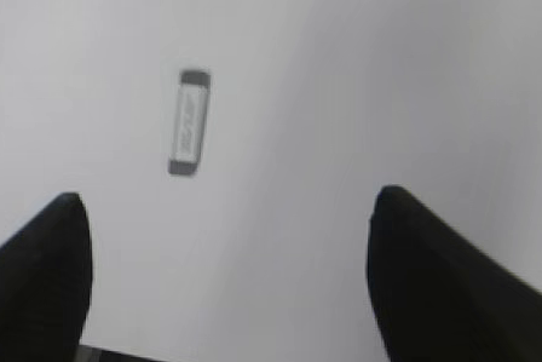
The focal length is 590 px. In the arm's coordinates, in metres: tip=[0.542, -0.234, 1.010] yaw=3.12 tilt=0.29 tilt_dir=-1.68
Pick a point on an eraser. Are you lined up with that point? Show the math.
Eraser: pixel (195, 81)
Where the gripper would land: (216, 102)
Offset right in the picture ~ -0.012 m
Offset up in the picture ~ 0.013 m
Picture right, in the arm's axes = (cos(yaw), sin(yaw)) = (cos(3.12), sin(3.12)) = (-1.000, 0.022)
Picture up, in the arm's axes = (-sin(yaw), cos(yaw)) = (-0.022, -1.000)
Move = offset right * picture right + offset up * picture up = -0.012 * (-1.000, 0.022) + 0.013 * (-0.022, -1.000) = (0.012, -0.013) m
Target = tip + move = (0.542, -0.234) + (0.012, -0.013) = (0.554, -0.247) m
Length of the move = sqrt(0.012**2 + (-0.013)**2) = 0.018 m
Lined up (within 0.02 m)? 0.018 < 0.02, so yes
